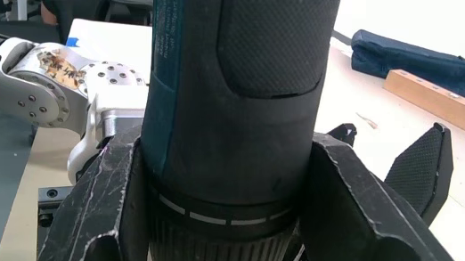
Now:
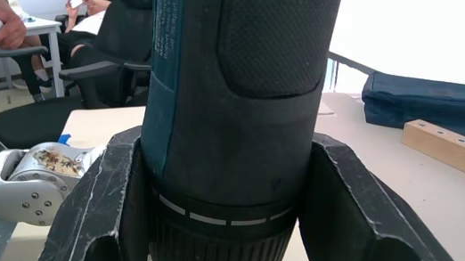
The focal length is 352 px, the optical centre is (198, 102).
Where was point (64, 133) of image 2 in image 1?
[71, 36]
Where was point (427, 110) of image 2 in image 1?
[407, 64]
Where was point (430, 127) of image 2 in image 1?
[410, 76]
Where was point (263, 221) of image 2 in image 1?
on the gripper
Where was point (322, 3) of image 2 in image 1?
on the gripper
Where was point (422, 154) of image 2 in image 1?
[400, 98]
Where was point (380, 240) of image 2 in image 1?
on the gripper
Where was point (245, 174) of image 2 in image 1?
on the gripper
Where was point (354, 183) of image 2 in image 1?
on the gripper
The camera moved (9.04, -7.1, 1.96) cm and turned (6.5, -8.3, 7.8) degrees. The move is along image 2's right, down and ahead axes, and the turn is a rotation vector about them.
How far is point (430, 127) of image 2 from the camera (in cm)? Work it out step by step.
Match in image 1: (410, 76)
Lens distortion: small
Without the rotation = (410, 76) rotated by (-6.5, 8.3, -7.8) degrees = (481, 80)
Disparity in x = 481 − 430 = 51 px
Pixels from centre = 481 − 198 = 283 px
Depth = (focal length × move right − pixels from centre × move ahead) ÷ disparity = (352 × 9.04 − 283 × 1.96) ÷ 51 = (3182.08 − 554.68) ÷ 51 = 2627.4 ÷ 51 = 51.5 cm
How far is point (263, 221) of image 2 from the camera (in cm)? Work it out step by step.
Match in image 1: it moves with the camera, so can't triangulate
Depth by eye ≈ 7.4 cm
